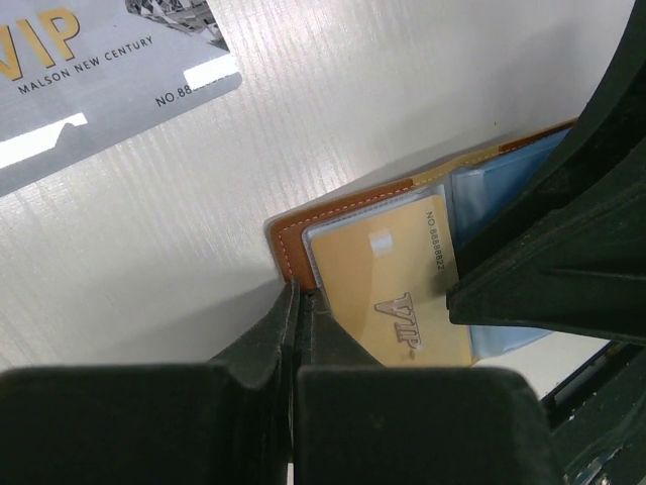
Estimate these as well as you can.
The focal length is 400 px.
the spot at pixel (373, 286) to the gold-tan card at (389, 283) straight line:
0.006 meters
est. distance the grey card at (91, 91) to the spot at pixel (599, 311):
0.175 meters
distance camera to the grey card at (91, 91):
0.112 meters
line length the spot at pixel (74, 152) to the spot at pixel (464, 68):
0.150 meters
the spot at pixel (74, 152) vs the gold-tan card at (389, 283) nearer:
the spot at pixel (74, 152)
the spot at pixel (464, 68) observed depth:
0.166 meters
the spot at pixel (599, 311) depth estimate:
0.133 meters
